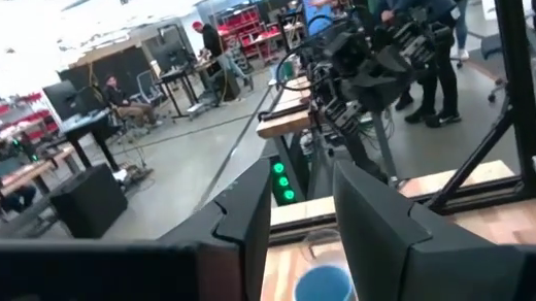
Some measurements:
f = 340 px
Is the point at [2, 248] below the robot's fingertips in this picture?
yes
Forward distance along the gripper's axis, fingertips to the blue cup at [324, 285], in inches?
9.6
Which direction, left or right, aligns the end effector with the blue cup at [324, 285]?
right
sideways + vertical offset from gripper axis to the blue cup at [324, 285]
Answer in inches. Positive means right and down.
2.0, 12.0
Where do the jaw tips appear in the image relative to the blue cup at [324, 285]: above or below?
above
